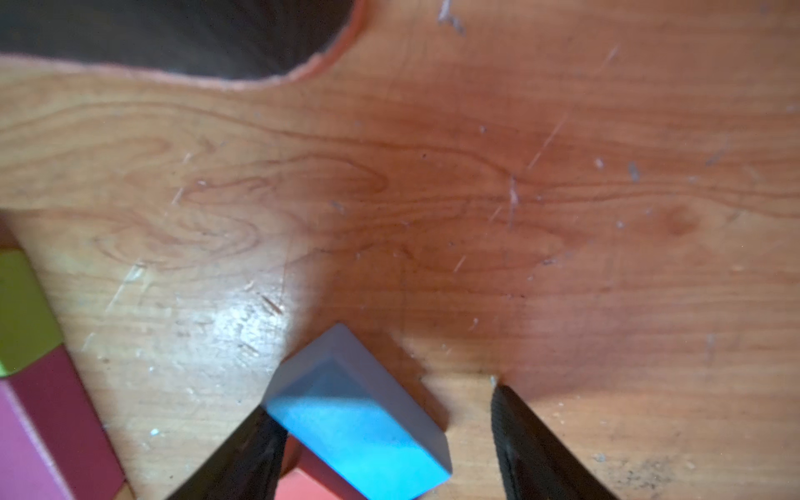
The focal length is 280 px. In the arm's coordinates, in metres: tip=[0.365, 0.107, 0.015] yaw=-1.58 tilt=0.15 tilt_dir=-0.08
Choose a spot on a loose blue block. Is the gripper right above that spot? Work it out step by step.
Loose blue block: pixel (359, 415)
Going straight down, the gripper lands at: (393, 404)
Offset right in the picture ≈ -0.010 m
Offset up in the picture ≈ 0.009 m, after correcting for the viewing angle (in raw pixels, the point is below the landing spot)
Picture right, in the arm's axes = (cos(yaw), sin(yaw)) = (cos(-1.58), sin(-1.58)) = (-0.009, -1.000)
Picture up, in the arm's axes = (-sin(yaw), cos(yaw)) = (1.000, -0.009)
Move = offset right × picture right + offset up × picture up = -0.010 × (-0.009, -1.000) + 0.009 × (1.000, -0.009) = (0.009, 0.010) m
Goal = tip + move = (0.365, 0.107) + (0.009, 0.010) = (0.374, 0.117) m
Distance to move = √(0.009² + 0.010²) = 0.013 m
Lined up (within 0.02 m)? 0.013 < 0.02, so yes
